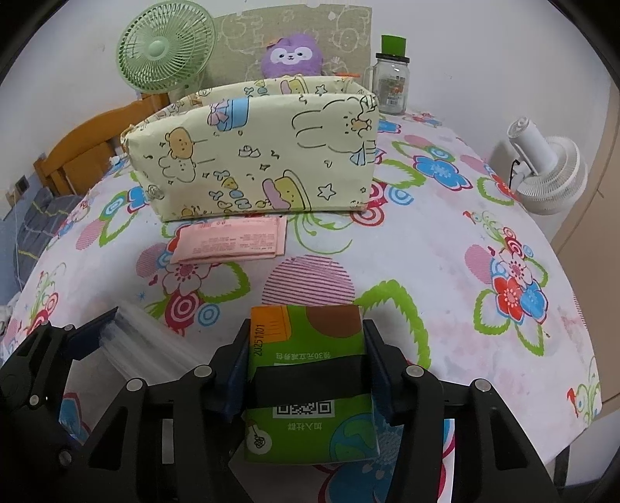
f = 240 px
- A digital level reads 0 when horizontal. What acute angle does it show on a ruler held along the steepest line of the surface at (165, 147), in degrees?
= 90
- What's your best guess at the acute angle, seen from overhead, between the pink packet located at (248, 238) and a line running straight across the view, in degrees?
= 3
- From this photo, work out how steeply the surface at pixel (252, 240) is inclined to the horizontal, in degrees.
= 6
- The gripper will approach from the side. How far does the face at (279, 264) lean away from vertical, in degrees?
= 90
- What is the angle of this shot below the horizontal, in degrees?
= 48
